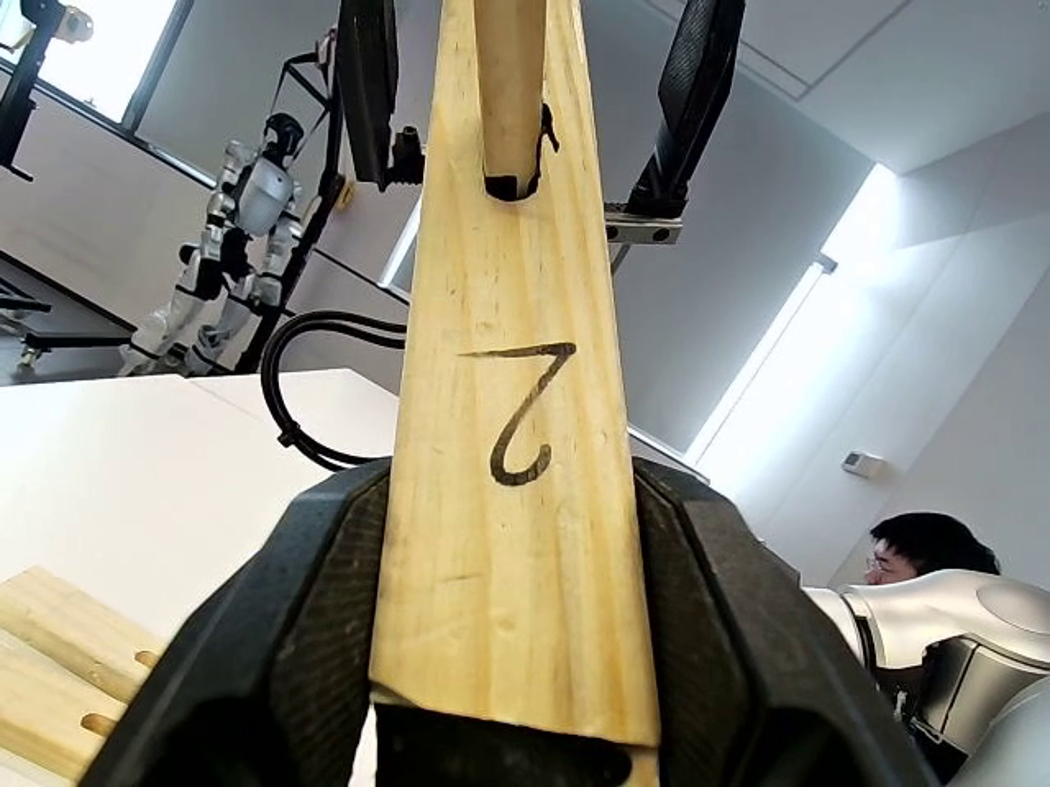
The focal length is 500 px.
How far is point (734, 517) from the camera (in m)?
0.071
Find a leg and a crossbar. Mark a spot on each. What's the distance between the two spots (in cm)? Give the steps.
Leg: pixel (512, 492), depth ≈ 8.1 cm
Crossbar: pixel (509, 97), depth ≈ 10.0 cm
Offset across the image ≈ 7.7 cm
Depth offset = 10.0 − 8.1 = 1.9 cm
Distance = √(offset across the image² + depth offset²) = √(7.7² + 1.9²) = 7.9 cm
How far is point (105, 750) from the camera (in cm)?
4.8
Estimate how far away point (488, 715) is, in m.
0.067
